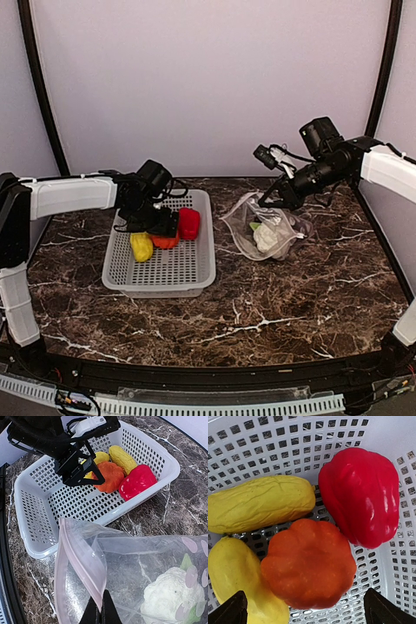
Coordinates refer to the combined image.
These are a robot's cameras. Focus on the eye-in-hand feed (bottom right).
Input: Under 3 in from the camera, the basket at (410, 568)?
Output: No
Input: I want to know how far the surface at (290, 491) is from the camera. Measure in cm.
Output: 12.3
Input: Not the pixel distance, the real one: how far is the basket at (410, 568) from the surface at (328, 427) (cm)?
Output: 16.2
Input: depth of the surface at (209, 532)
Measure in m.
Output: 0.139
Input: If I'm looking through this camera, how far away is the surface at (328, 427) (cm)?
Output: 10.5
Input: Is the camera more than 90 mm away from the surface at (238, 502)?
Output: Yes
